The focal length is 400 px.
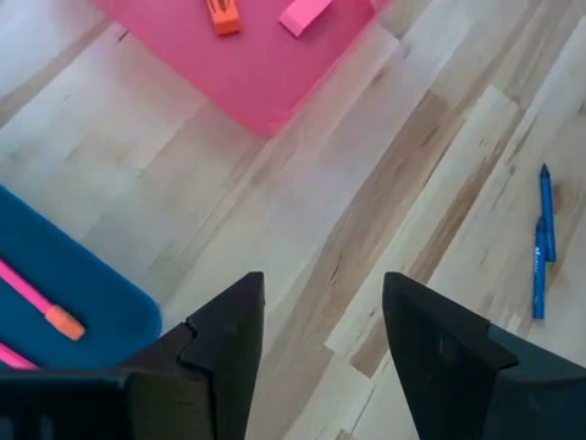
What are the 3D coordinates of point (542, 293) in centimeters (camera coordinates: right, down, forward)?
(21.2, 6.3, 33.1)

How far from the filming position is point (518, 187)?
1.151 ft

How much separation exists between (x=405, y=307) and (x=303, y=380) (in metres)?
0.216

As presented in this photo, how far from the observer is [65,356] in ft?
0.817

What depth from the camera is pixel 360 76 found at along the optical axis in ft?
1.101

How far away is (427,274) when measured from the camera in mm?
318

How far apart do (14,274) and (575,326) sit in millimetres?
435

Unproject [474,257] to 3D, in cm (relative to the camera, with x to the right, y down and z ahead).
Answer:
(15.2, 3.1, 32.9)

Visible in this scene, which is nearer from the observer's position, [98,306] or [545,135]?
[98,306]

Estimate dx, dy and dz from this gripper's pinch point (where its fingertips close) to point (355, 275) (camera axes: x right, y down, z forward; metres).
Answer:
(0.038, 0.023, 0.195)

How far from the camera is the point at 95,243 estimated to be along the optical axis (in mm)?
268

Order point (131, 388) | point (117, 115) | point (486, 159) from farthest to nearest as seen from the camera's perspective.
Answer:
point (486, 159)
point (117, 115)
point (131, 388)

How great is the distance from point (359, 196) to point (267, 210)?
0.075 meters

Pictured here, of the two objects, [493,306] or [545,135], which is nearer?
[493,306]

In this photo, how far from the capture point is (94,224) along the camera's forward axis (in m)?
0.269

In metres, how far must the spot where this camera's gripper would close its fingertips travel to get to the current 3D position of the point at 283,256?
0.186

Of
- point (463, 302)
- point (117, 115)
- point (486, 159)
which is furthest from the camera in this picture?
point (486, 159)

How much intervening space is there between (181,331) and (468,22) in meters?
0.409

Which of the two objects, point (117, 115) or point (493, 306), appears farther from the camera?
point (493, 306)

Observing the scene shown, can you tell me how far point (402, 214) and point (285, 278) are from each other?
11.0 centimetres

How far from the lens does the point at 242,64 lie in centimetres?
31.3

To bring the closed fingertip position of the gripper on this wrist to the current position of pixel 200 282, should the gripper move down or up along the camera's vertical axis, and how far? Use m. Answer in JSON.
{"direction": "down", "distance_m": 0.024}

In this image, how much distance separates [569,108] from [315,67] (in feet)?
0.840

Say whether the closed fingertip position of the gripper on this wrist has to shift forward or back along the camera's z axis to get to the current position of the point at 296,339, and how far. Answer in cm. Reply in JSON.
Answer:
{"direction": "forward", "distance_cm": 17.7}

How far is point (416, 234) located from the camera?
0.322 m

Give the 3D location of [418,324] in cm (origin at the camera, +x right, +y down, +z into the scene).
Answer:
(2.6, 2.2, 8.3)

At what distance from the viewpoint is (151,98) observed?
293mm
